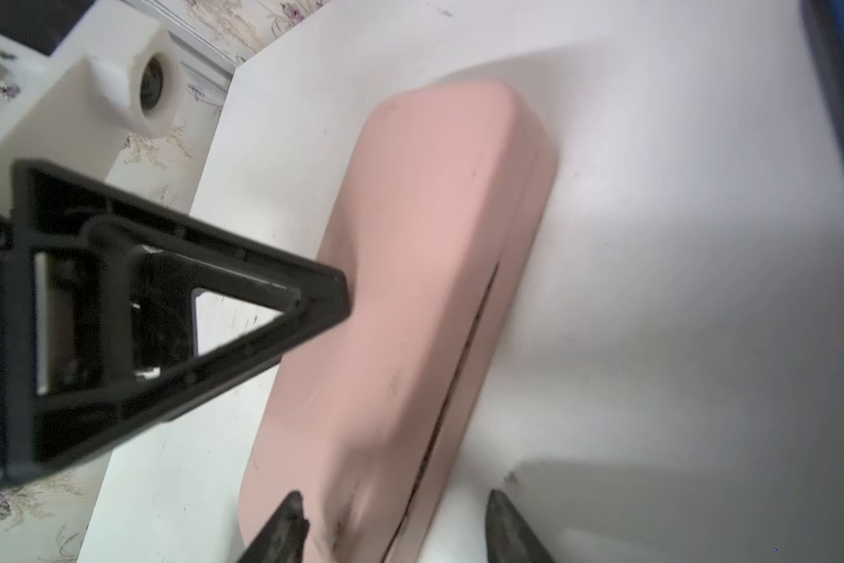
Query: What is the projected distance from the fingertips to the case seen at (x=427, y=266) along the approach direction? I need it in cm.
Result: The case seen at (x=427, y=266) is 2.6 cm ahead.
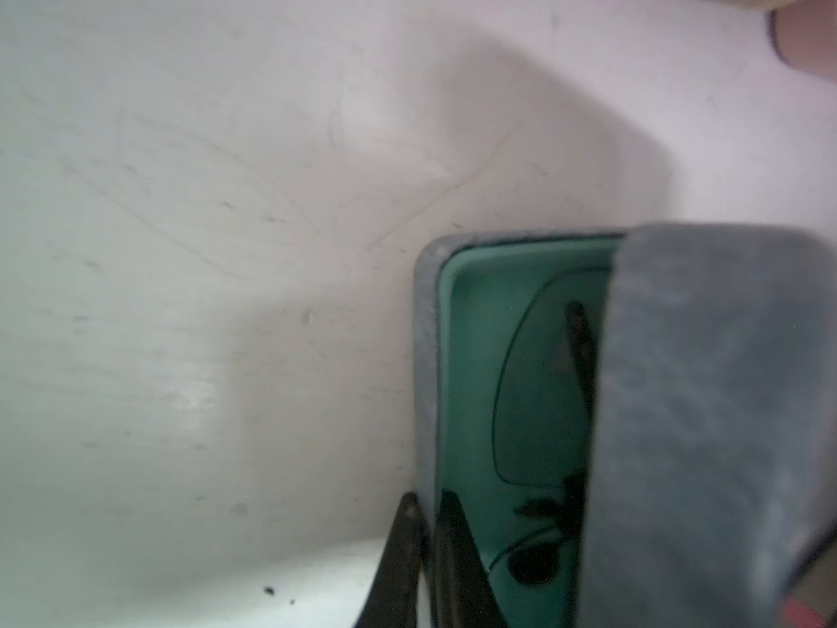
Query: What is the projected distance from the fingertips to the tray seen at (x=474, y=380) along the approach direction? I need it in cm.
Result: The tray seen at (x=474, y=380) is 0.9 cm ahead.
